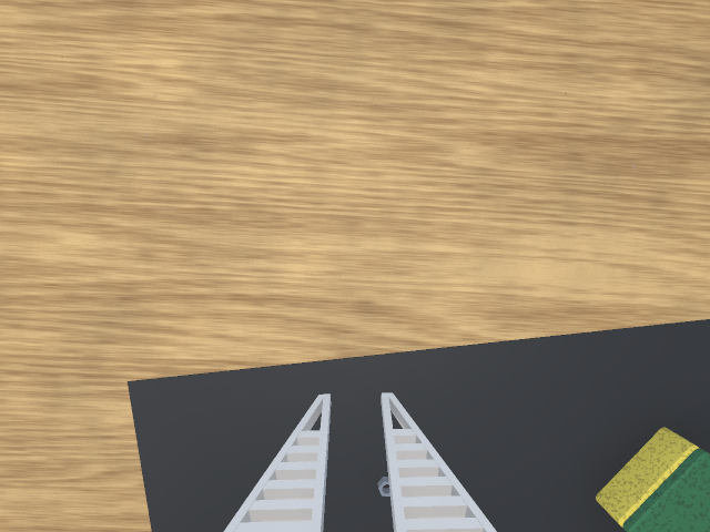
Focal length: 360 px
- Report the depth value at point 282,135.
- Roughly 20.8 centimetres.
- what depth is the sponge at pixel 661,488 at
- Roughly 20.7 centimetres.
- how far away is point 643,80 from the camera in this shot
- Roughly 21.3 centimetres.
